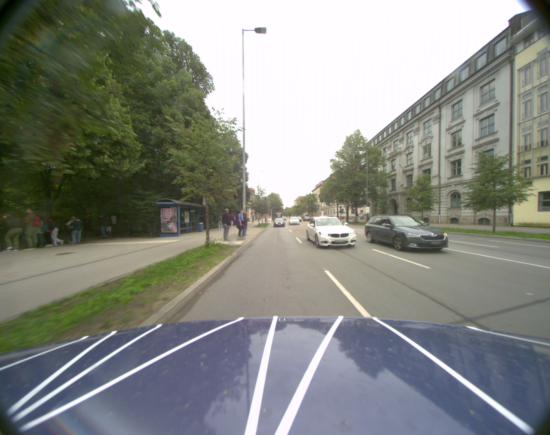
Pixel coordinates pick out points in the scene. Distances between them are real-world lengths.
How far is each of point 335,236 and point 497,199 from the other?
1529 centimetres

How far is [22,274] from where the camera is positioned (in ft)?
16.9

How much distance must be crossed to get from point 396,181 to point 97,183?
4795 cm

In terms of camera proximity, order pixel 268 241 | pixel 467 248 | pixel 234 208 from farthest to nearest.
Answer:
pixel 234 208 → pixel 268 241 → pixel 467 248

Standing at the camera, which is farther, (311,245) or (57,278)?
(311,245)

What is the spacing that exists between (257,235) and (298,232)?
390cm

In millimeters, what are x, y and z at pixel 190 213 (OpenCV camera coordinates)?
(-8044, -576, 18065)

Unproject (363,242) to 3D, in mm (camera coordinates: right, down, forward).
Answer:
(4651, 1197, 10304)

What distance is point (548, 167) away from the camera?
17995 mm

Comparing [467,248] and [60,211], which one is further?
[60,211]

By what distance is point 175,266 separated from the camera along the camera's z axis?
5773 mm

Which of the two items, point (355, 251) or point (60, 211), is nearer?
point (355, 251)

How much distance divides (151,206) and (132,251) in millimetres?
6576

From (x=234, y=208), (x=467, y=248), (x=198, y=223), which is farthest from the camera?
(x=234, y=208)

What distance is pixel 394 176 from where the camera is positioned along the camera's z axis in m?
41.6

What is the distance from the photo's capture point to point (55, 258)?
7392 millimetres

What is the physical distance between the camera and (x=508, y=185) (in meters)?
14.6

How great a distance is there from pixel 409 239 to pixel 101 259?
459 inches

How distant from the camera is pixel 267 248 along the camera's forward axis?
401 inches

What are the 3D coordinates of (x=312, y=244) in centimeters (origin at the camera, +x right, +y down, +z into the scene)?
(191, 131, 1020)

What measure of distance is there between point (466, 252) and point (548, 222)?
21954 millimetres

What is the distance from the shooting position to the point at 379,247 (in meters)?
8.47

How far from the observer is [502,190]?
14.4m
